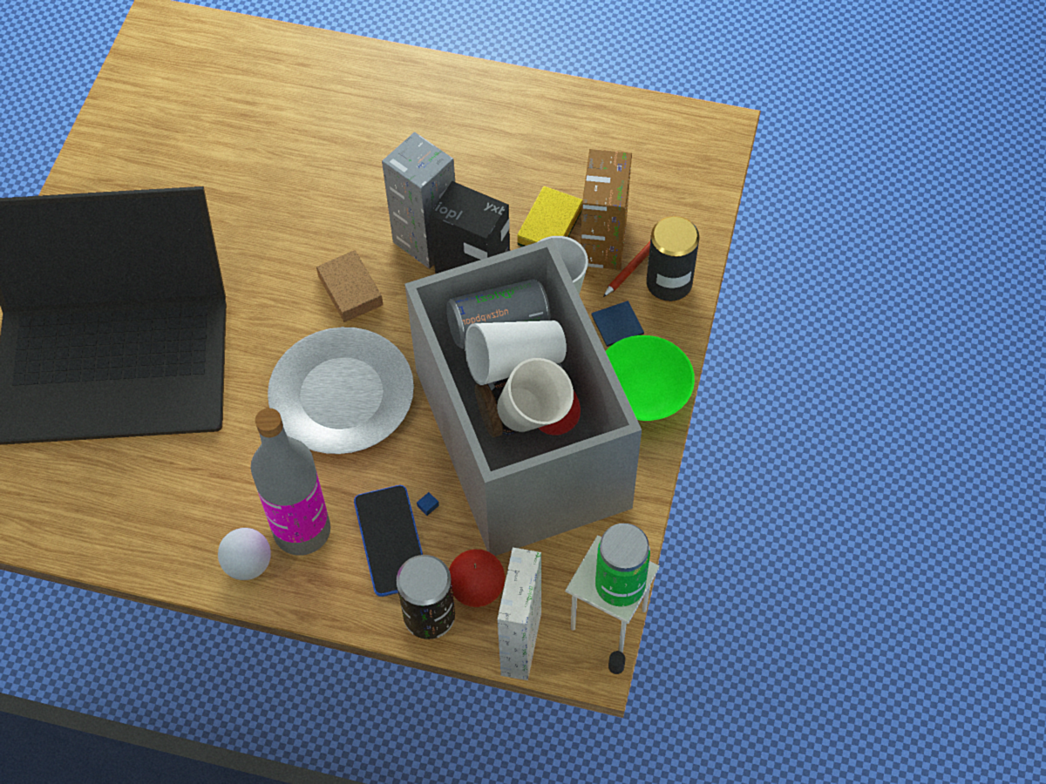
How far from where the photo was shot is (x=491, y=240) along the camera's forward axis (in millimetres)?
2169

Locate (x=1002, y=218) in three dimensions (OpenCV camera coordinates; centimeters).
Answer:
(93.4, -33.8, 313.2)

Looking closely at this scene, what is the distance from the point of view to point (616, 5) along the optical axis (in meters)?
3.412

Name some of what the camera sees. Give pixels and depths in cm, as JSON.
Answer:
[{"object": "cap", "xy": [616, 662], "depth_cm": 198.8}, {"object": "bowl", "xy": [652, 375], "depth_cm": 221.8}]

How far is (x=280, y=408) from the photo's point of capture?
2187 millimetres

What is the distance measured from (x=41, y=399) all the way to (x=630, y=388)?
0.806 metres

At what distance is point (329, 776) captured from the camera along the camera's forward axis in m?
1.775

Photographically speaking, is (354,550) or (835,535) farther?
(835,535)

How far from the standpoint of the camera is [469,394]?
2208 millimetres

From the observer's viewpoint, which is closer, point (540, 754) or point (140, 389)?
point (140, 389)

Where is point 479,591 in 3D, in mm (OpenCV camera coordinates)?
(-54, 249, 2007)

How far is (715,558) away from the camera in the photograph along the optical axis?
9.132 ft

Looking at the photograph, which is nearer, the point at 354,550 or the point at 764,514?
the point at 354,550

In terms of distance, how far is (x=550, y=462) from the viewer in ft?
6.286

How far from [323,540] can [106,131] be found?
77.8 cm

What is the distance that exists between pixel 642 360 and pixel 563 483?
315mm

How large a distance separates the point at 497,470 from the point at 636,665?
0.891m

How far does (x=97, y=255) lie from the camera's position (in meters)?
2.210
